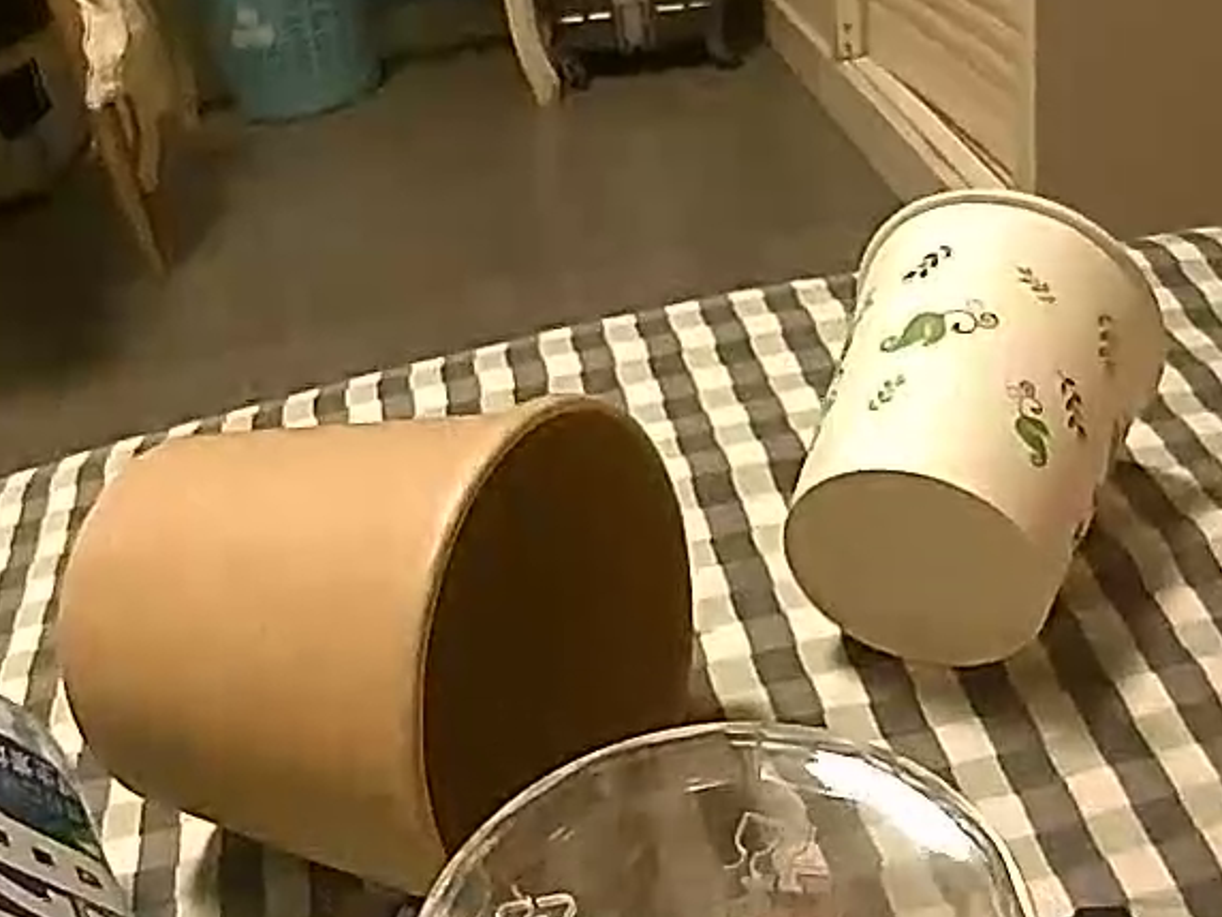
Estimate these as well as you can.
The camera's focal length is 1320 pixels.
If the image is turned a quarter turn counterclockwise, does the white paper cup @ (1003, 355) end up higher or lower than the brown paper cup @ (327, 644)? Higher
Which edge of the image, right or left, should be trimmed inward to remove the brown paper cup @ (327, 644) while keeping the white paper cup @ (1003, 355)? Left
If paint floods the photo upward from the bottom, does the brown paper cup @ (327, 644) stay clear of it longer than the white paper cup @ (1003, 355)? No
